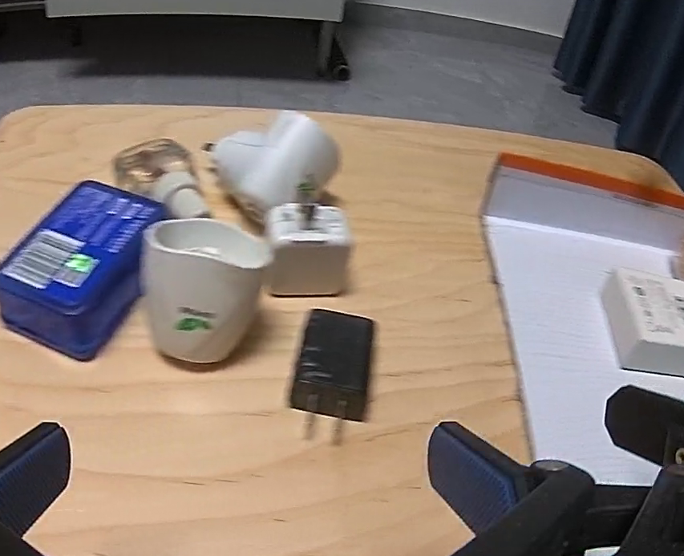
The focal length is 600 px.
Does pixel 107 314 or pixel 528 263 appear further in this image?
pixel 528 263

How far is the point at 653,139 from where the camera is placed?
1.241 m

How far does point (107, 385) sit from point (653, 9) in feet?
4.723

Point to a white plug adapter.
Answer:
(308, 257)

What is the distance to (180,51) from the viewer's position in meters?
1.261

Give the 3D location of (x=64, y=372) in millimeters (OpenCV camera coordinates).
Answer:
(-121, 42, 241)

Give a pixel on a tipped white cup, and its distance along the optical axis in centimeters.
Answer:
(282, 159), 30.0 centimeters

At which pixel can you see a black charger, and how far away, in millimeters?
(332, 363), 245 millimeters

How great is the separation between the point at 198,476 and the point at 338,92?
1.117 meters

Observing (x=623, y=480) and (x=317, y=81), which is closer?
(x=623, y=480)

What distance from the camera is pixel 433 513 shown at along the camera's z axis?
0.724 feet

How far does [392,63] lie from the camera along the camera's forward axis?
1.386 meters

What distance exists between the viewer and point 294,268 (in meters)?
0.279

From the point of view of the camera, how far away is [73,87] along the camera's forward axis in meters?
1.106

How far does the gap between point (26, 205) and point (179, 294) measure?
0.158m

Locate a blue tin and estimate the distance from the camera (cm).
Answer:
(71,267), 24.1 cm

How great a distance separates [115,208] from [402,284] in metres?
0.153

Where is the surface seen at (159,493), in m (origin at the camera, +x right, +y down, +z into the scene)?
(-0.067, 0.082, 0.209)

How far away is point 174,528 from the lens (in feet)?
0.654

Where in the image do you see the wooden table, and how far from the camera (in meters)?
[109, 436], 0.223 meters

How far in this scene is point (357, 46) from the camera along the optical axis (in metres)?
1.420

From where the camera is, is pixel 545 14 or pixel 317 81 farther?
pixel 545 14
